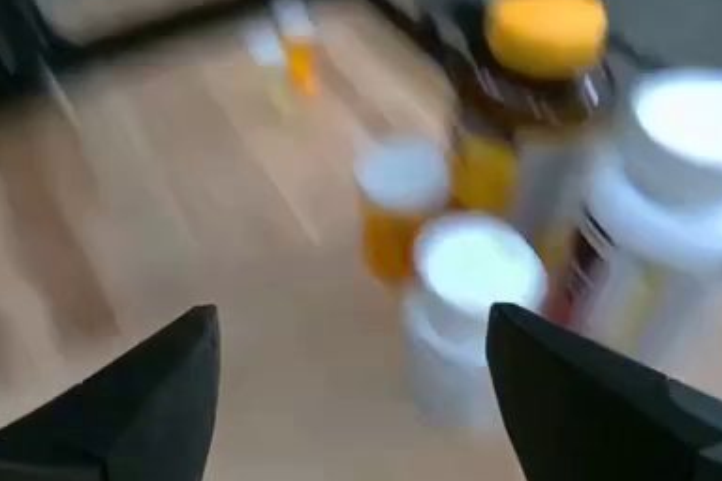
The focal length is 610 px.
Input: In the wrist camera image, what side-to-side and up-down translation aligns the tool tip with the white cap at (709, 141)?
[1] left 12.3 cm / up 1.0 cm
[2] right 12.3 cm / up 1.0 cm
Output: 2
Input: What distance lies between the white bottle at (679, 217) and the tips of the gripper?
[1] 16.4 cm
[2] 8.7 cm
[3] 31.2 cm
Output: 1
Input: What distance separates the white cap at (709, 141) from the camera?
[1] 20.2 cm
[2] 41.1 cm
Output: 1
